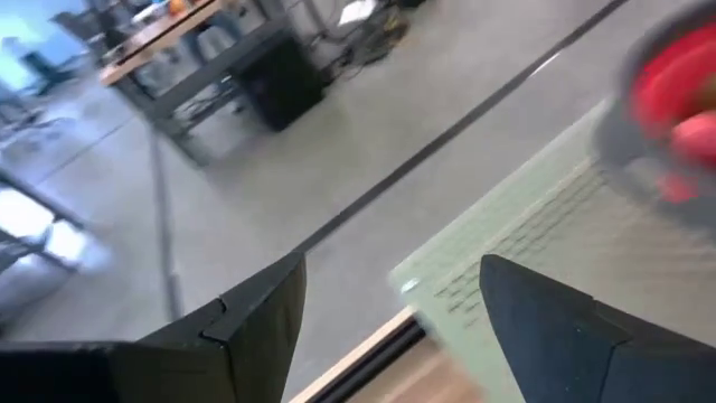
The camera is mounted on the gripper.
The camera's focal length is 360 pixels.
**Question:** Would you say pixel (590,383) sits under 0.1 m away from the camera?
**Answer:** yes

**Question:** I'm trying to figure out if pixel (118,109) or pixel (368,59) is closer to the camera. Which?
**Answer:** pixel (368,59)

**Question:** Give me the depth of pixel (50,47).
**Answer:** 3.55 m

